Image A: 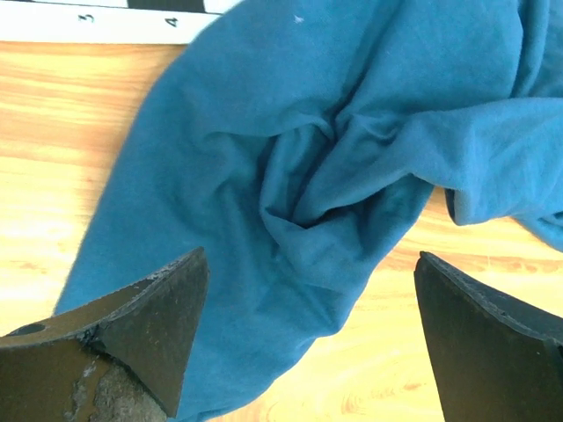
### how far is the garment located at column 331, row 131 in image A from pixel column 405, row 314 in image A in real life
~0.141 meters

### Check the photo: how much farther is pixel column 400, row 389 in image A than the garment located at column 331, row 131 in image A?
Pixel column 400, row 389 in image A is 0.059 meters farther back.

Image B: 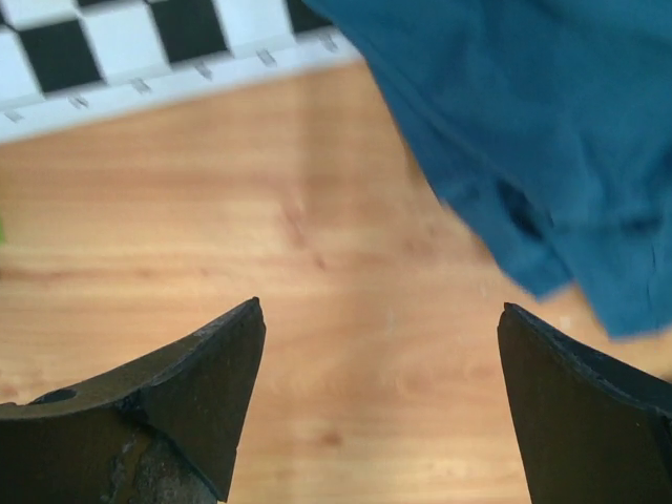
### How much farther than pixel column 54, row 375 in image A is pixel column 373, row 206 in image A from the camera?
My estimate is 0.140 meters.

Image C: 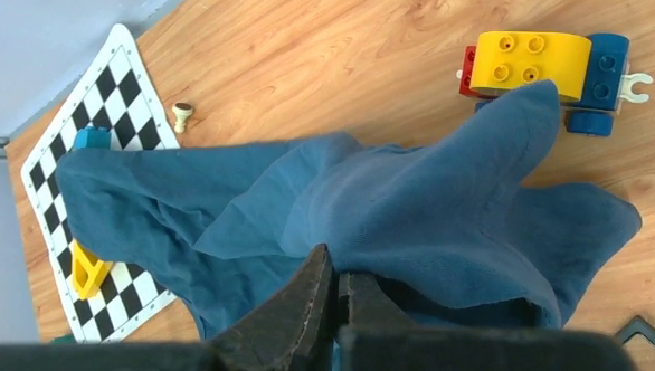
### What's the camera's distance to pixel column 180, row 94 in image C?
That's 0.558 meters.

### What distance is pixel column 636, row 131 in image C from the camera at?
Close to 0.295 meters.

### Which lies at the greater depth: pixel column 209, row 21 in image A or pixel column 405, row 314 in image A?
Pixel column 405, row 314 in image A, it's more distant.

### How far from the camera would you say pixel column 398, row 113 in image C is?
Estimated at 0.395 meters.

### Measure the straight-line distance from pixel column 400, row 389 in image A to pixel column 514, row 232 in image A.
About 0.154 meters apart.

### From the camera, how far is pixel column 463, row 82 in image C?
It's about 0.313 meters away.

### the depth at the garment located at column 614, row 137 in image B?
I'd say 0.268 meters.

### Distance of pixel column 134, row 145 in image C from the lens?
That's 0.608 meters.

